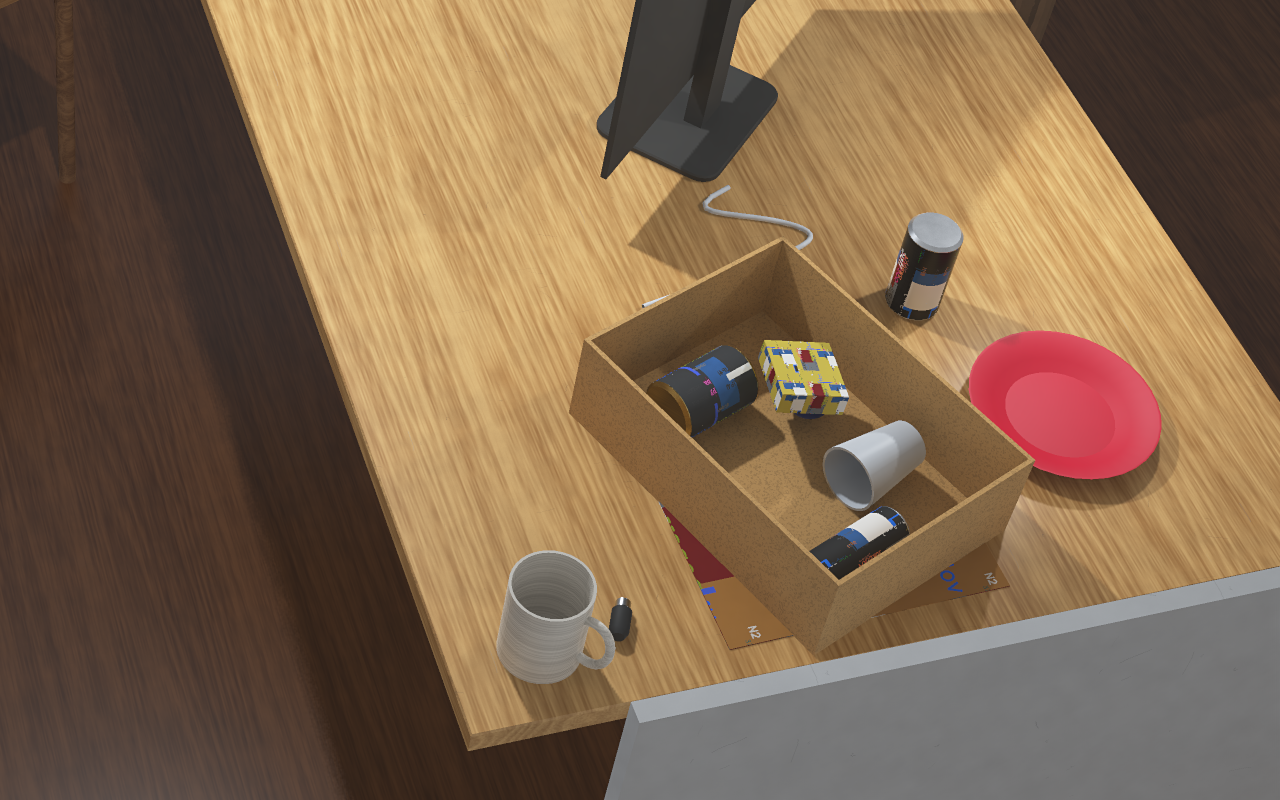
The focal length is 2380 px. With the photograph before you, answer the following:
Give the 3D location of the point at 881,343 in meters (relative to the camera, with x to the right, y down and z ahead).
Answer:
(0.269, -0.063, 2.655)

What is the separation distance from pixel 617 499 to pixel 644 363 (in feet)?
0.61

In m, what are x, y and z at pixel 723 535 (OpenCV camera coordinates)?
(0.088, 0.143, 2.511)

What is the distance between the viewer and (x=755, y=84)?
10.049ft

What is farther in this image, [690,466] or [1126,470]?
[1126,470]

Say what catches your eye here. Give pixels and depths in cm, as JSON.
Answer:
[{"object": "can", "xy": [707, 389], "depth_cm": 260.4}, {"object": "monitor", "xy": [684, 89], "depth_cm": 303.4}]

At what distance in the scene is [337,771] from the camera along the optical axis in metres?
3.30

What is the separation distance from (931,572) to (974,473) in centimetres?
13.6

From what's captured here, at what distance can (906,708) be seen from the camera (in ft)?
6.40

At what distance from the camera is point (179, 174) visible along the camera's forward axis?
4028 millimetres

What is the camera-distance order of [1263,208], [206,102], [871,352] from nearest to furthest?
1. [871,352]
2. [206,102]
3. [1263,208]

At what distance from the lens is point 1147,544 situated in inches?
104.50

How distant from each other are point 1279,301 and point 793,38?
58.37 inches

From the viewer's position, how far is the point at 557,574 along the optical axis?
2.40 metres

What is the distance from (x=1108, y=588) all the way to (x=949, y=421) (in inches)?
9.87

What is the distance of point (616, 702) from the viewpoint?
7.863 ft

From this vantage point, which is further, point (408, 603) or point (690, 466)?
point (408, 603)

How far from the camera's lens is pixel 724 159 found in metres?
2.96
